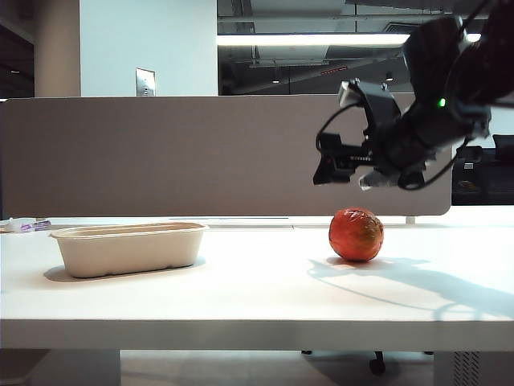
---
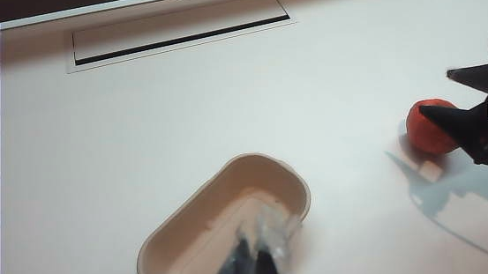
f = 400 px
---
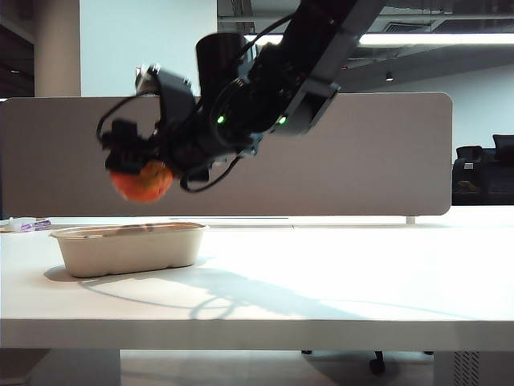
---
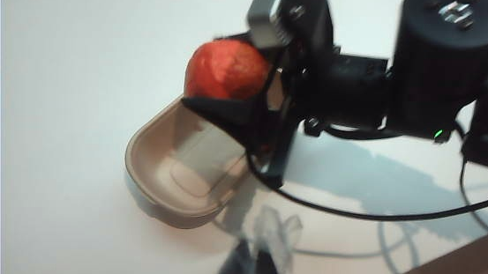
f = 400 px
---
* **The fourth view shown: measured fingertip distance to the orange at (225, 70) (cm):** 23.2
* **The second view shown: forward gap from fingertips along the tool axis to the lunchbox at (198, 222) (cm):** 26.3
